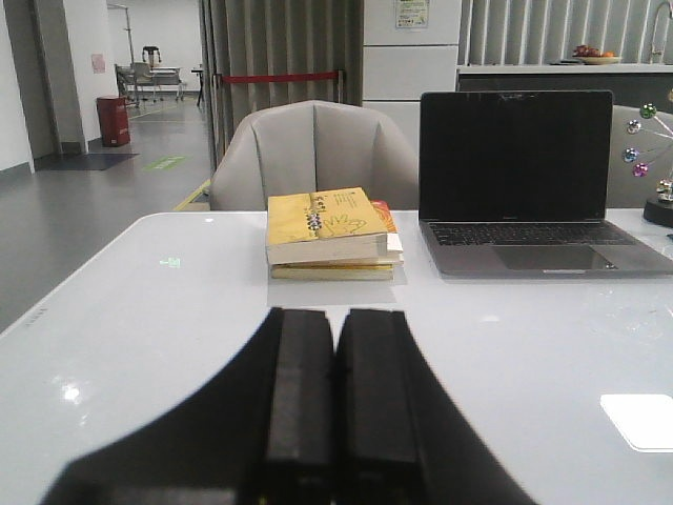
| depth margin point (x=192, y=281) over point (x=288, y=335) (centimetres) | 54.3 |
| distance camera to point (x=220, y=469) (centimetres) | 6.3 |
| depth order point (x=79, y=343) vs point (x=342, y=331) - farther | point (x=79, y=343) |
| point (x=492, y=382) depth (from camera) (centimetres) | 44.4 |
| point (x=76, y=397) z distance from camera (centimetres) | 43.1 |
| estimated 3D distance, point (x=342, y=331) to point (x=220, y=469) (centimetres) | 4.7 |
